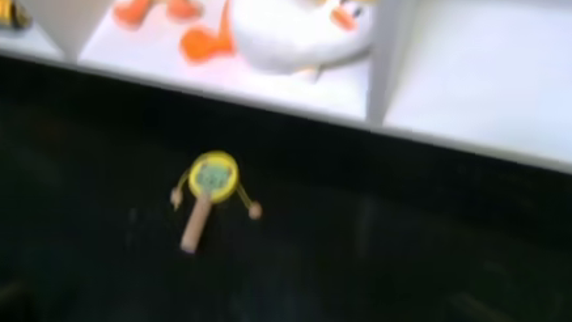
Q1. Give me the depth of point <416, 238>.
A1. 37.9 cm.

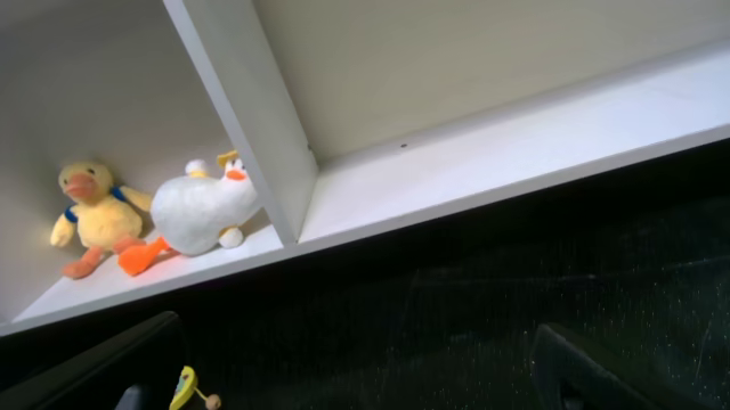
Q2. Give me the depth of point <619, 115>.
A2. 31.7 cm.

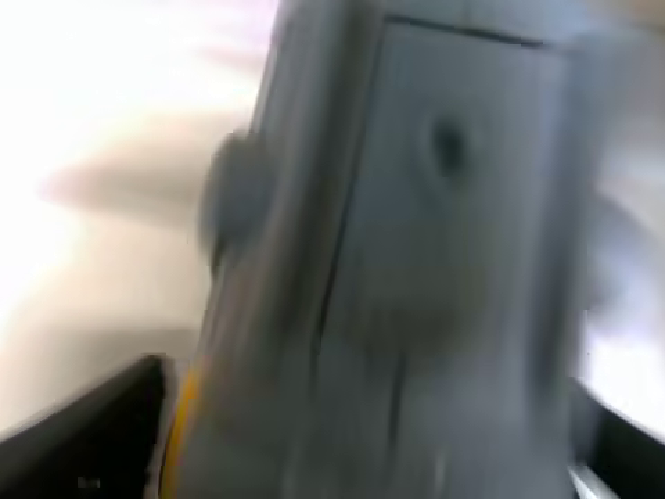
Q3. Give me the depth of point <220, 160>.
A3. 13.6 cm.

